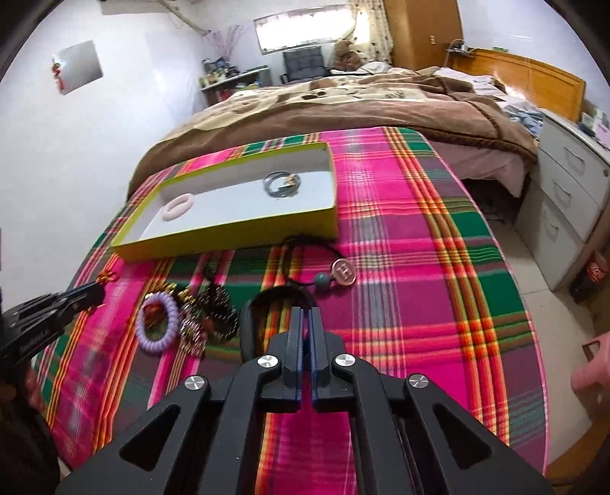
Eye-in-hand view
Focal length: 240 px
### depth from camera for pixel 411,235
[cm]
18.8 centimetres

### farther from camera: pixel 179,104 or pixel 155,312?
pixel 179,104

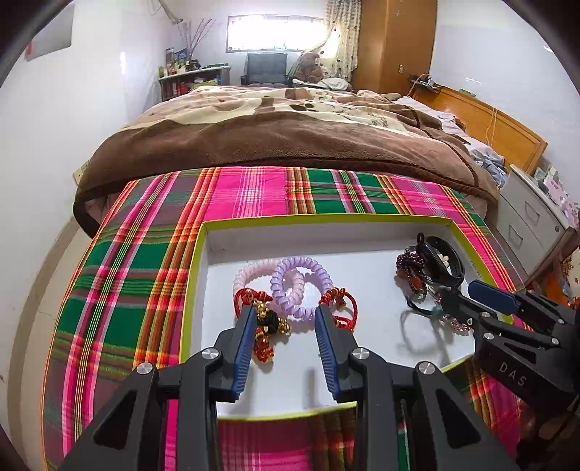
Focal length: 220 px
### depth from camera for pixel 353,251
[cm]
20.9 centimetres

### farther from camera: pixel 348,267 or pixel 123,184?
pixel 123,184

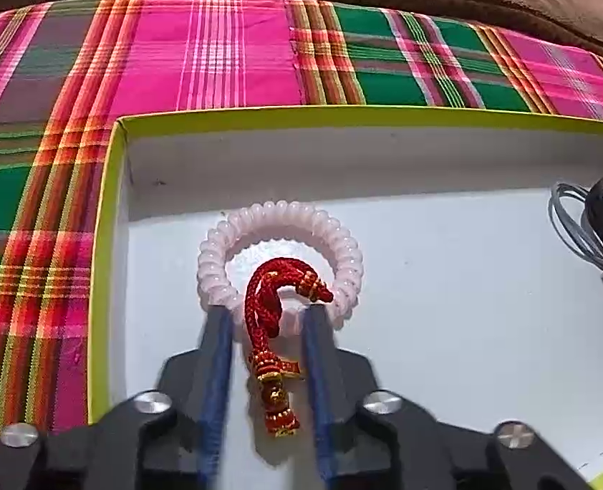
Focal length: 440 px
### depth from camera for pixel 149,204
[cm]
15.8 centimetres

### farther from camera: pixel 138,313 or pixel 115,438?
pixel 138,313

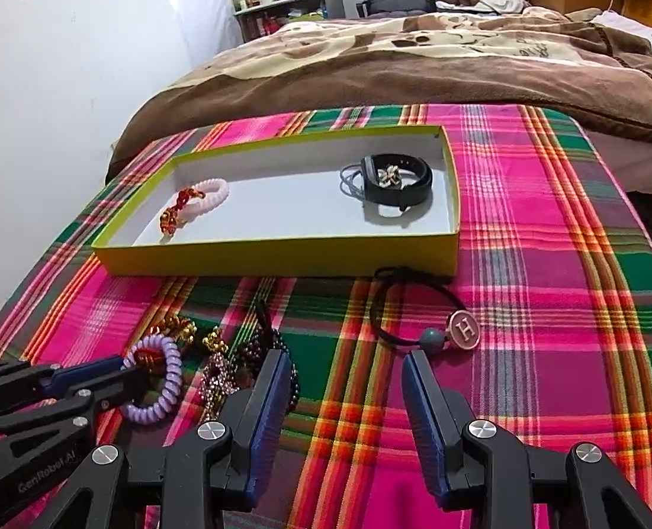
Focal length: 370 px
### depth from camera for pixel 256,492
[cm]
6.8 centimetres

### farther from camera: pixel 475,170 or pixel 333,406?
pixel 475,170

